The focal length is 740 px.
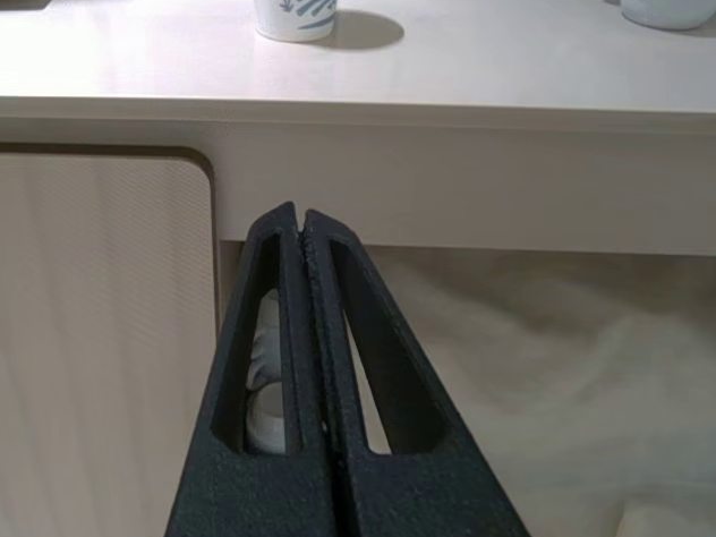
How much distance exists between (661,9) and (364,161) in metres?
0.24

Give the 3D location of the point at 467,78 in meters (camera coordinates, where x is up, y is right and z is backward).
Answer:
(0.114, 0.063, -0.456)

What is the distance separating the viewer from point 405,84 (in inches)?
17.51

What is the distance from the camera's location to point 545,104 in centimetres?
43.5

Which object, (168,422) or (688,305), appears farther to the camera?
(688,305)

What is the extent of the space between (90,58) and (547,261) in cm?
48.8

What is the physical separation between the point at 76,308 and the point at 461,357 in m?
0.39

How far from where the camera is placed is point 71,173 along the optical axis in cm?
42.6

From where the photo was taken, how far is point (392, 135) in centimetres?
43.9

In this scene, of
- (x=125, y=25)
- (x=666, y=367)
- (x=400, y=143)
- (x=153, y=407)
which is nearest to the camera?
(x=400, y=143)

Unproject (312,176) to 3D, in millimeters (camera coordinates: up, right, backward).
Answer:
(57, -29, -456)

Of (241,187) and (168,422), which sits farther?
(168,422)

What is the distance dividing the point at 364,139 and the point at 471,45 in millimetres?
115

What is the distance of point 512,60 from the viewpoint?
1.582ft

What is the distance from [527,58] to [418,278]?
0.31 meters

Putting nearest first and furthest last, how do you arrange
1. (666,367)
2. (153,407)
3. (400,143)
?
(400,143), (153,407), (666,367)

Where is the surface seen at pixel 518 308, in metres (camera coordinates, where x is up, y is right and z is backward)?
(-0.039, 0.153, -0.760)

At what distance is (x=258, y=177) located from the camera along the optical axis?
0.45 m

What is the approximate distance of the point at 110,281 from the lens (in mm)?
481

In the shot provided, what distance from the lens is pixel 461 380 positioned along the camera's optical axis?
73.4 centimetres

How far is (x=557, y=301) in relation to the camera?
0.76 meters

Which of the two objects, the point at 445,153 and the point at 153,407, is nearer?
the point at 445,153

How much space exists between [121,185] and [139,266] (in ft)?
0.21
